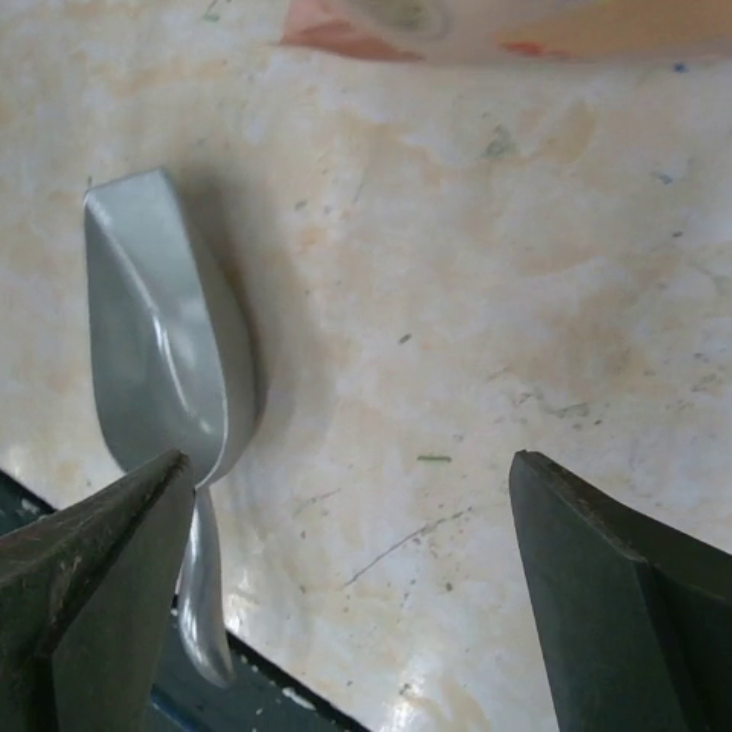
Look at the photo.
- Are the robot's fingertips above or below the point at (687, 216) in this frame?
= below
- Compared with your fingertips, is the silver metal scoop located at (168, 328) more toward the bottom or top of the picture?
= top
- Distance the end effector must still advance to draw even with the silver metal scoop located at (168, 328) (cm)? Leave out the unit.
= 12.8
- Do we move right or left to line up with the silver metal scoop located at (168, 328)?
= left
